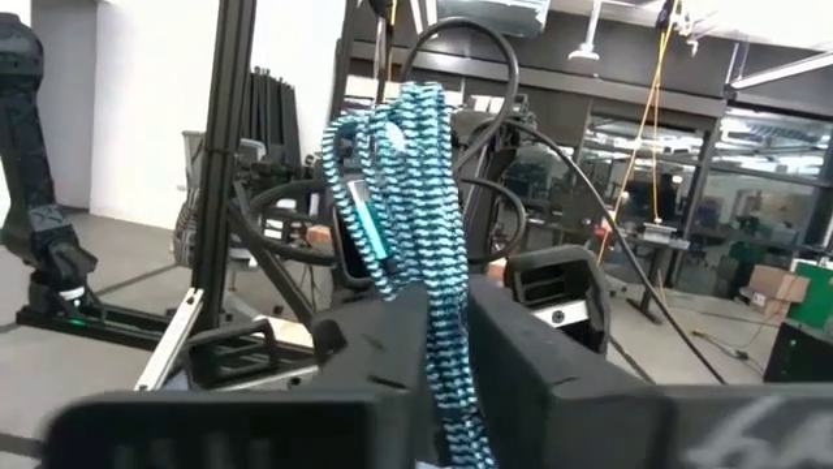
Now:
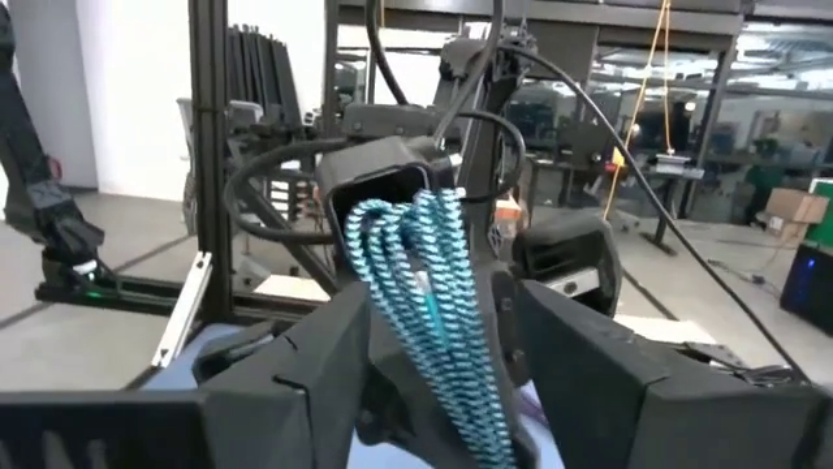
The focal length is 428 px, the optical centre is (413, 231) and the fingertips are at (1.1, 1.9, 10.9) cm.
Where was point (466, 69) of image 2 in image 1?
[471, 138]
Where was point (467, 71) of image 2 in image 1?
[472, 139]
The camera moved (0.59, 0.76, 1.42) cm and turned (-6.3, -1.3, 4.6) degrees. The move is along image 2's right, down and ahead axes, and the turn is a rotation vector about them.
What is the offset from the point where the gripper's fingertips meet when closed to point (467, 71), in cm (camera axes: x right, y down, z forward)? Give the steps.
In image 1: (472, 139)
Lens distortion: small, but the point shifts too little to triangulate reliably
Depth ≈ 32.4 cm
Right of the camera = (x - centre x) × depth / focal length = (467 - 413) × 32.4 / 428 = 4.1 cm
Down from the camera = (y - centre y) × depth / focal length = (71 - 231) × 32.4 / 428 = -12.1 cm
From the fingertips = (right, down, depth) - fingertips = (4.1, -12.1, 32.4) - (1.1, 1.9, 10.9) = (3.0, -14.0, 21.5) cm
Is that point where the fingertips would close? no
